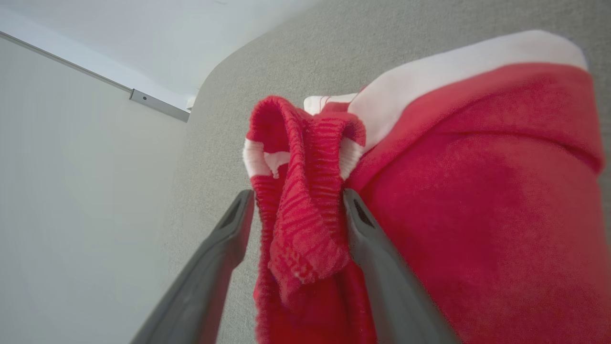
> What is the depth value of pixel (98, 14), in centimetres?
Its depth is about 47.0 centimetres.
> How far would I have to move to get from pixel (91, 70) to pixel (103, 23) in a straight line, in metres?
Estimated: 0.278 metres.
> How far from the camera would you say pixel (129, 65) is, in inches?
Somewhere near 24.6 inches.
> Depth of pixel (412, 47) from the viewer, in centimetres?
Maybe 16.8 centimetres.
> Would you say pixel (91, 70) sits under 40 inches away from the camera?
yes
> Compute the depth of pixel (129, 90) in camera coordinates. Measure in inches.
29.8 inches, roughly.
